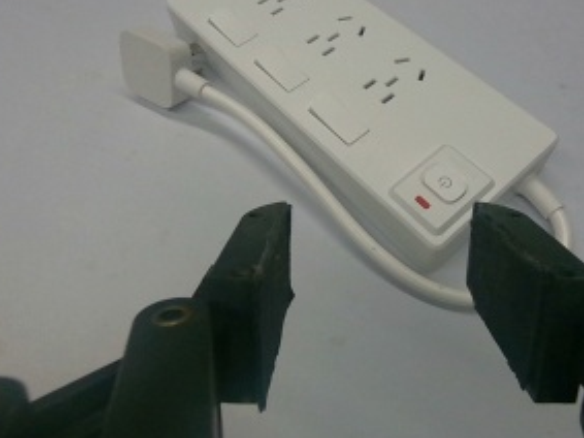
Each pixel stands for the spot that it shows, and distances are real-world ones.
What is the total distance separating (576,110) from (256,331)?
0.760 ft

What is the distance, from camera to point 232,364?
0.077 m

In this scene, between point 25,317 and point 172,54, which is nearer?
point 25,317

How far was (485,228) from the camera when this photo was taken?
0.091 metres

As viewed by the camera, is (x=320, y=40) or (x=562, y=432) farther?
(x=320, y=40)

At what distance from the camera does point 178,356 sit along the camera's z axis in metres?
0.065

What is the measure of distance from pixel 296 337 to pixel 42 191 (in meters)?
0.152

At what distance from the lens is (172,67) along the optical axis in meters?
0.233

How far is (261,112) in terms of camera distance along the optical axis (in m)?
0.237

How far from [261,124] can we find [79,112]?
115 mm

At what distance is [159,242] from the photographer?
21.8 centimetres

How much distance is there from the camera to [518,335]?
0.078 meters

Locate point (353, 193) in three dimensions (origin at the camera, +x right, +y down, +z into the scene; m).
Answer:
(0.028, -0.012, 0.199)

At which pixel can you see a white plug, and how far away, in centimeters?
(151, 65), 23.8 centimeters

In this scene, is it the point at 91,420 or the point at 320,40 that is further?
the point at 320,40

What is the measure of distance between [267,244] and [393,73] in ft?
0.537

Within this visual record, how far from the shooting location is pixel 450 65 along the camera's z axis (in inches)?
8.56

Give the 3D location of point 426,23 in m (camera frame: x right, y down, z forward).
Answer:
(0.083, -0.120, 0.266)

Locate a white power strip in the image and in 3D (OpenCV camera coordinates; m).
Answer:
[364, 96], at (0.035, -0.059, 0.213)
